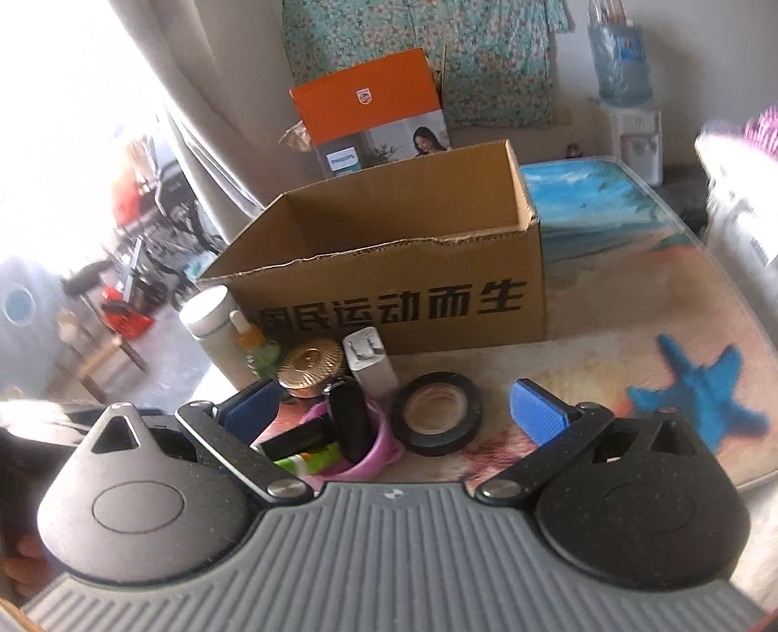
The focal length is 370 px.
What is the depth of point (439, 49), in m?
1.38
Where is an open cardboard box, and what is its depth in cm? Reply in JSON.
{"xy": [404, 302], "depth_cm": 28.0}
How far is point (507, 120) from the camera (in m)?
1.52
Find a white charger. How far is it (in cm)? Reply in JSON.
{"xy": [372, 362], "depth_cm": 25.7}
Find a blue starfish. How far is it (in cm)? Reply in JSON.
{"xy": [700, 389], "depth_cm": 18.9}
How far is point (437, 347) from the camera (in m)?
0.31
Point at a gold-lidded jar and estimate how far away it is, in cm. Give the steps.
Location: (309, 365)
Opposite edges: (286, 391), (337, 341)
Size in pixels = sqrt((337 - 286)^2 + (391 - 341)^2) = 71 px
True size: about 5.8 cm
Depth = focal length * true size / size in pixels = 370 * 5.8 / 71 = 30.2 cm
